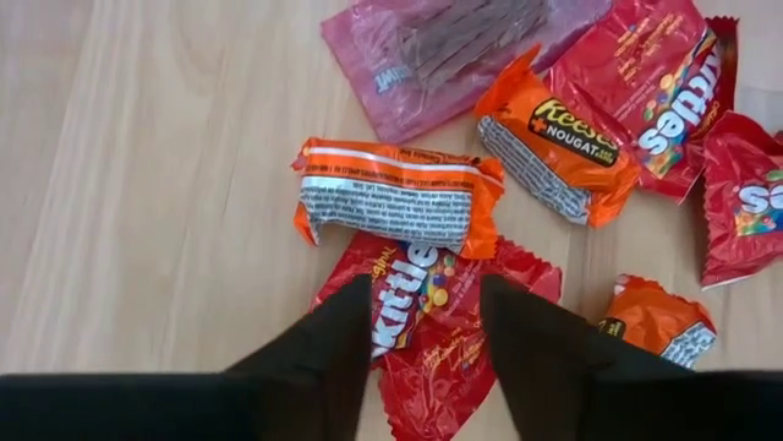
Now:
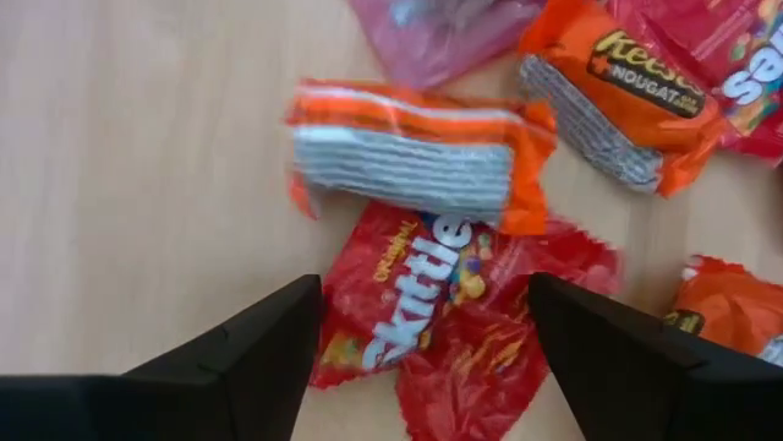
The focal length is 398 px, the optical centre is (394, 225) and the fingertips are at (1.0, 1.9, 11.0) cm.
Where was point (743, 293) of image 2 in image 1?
[655, 304]
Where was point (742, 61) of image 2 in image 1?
[651, 121]
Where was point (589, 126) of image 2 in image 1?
[533, 171]
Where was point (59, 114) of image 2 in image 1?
[109, 156]
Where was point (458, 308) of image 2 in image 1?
[428, 315]
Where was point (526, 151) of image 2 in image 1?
[481, 195]
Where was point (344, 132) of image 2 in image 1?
[339, 181]
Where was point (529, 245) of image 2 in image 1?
[485, 265]
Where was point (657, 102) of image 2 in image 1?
[582, 154]
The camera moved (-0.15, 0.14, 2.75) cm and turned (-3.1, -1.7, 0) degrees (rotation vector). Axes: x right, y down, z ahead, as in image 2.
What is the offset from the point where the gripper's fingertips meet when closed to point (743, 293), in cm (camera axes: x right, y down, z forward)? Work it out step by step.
Same point in image 1: (655, 304)
Lens distortion: small
Corrected for the turn = (655, 304) rotated by (3.1, 1.7, 0) degrees = (670, 283)
Parallax in x = 670 - 743 = -73 px
Pixels from centre = 670 - 394 = 276 px
Depth = (focal length · move right - pixels from centre · move ahead) / parallax = (398 · (-0.15) - 276 · 2.75) / (-73) = (-59.7 - 759) / (-73) = -818.7 / (-73) = 11.2 cm
Right of the camera = (x - centre x) · depth / focal length = (743 - 394) · 11.2 / 398 = 9.8 cm
Down from the camera = (y - centre y) · depth / focal length = (293 - 225) · 11.2 / 398 = 1.9 cm
From the fingertips = (right, down, depth) - fingertips = (9.8, 1.9, 11.2) - (1.0, 1.9, 11.0) = (8.8, 0.0, 0.2) cm
Would closing now pinch that exact spot? no
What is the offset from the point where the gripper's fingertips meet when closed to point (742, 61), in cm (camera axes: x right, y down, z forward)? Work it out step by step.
Same point in image 1: (651, 121)
Lens distortion: small
Corrected for the turn = (651, 121) rotated by (3.1, 1.7, 0) degrees = (672, 95)
Parallax in x = 672 - 742 = -70 px
Pixels from centre = 672 - 394 = 278 px
Depth = (focal length · move right - pixels from centre · move ahead) / parallax = (398 · (-0.15) - 278 · 2.75) / (-70) = (-59.7 - 764.5) / (-70) = -824.2 / (-70) = 11.8 cm
Right of the camera = (x - centre x) · depth / focal length = (742 - 394) · 11.8 / 398 = 10.3 cm
Down from the camera = (y - centre y) · depth / focal length = (61 - 225) · 11.8 / 398 = -4.9 cm
From the fingertips = (right, down, depth) - fingertips = (10.3, -4.9, 11.8) - (1.0, 1.9, 11.0) = (9.3, -6.8, 0.8) cm
Would closing now pinch that exact spot? no
